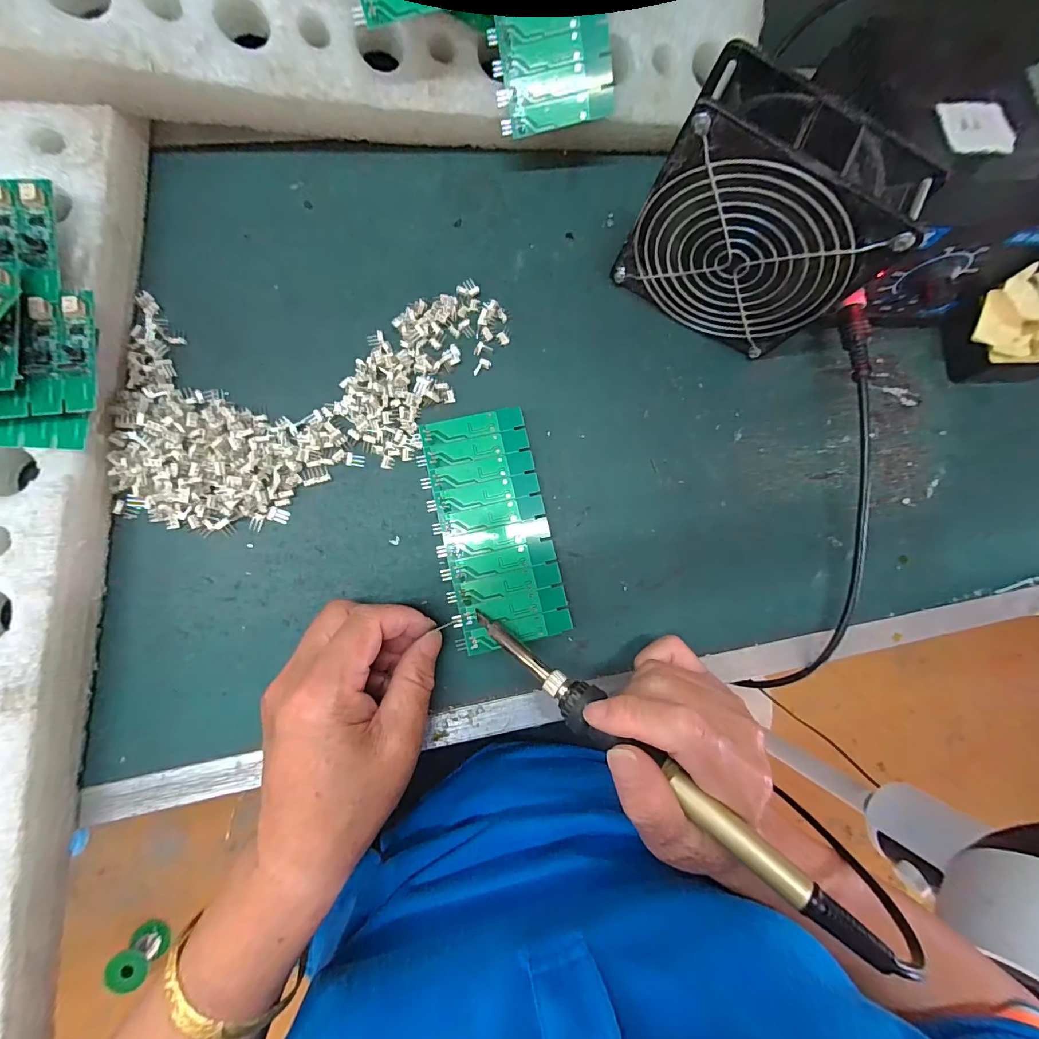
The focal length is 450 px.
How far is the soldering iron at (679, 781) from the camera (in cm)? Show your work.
Edges: (476, 622), (923, 957)
True span across the view ≈ 25.4 cm
Span in the image = √((923 − 476)² + (957 − 622)²) = 559 px
Distance = focal length × true span ÷ span in the image = 450 × 25.4 ÷ 559 = 20.4 cm
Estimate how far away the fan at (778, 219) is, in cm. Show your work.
Edges: (842, 99), (718, 341)
True span across the view ≈ 15.3 cm
Span in the image = √((842 − 718)² + (341 − 99)²) = 272 px
Distance = focal length × true span ÷ span in the image = 450 × 15.3 ÷ 272 = 25.3 cm
